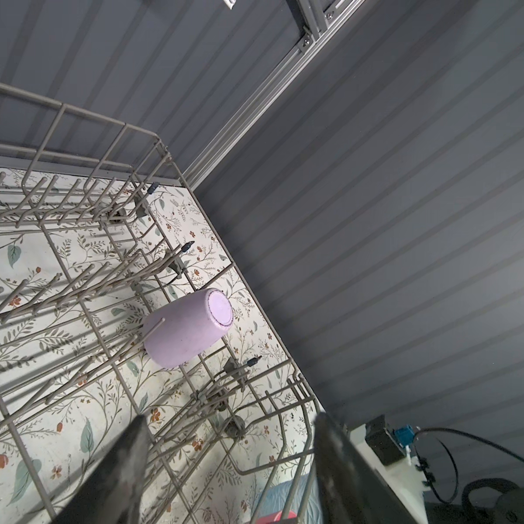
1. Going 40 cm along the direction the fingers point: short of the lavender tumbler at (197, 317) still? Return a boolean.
False
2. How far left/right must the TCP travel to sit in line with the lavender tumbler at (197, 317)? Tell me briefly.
About 4 cm to the left, I think.
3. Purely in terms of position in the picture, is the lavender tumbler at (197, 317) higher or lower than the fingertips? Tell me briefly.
The lavender tumbler at (197, 317) is higher in the picture.
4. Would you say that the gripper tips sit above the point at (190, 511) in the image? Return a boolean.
True.
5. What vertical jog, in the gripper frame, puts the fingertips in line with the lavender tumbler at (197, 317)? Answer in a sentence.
Go 12 cm down.
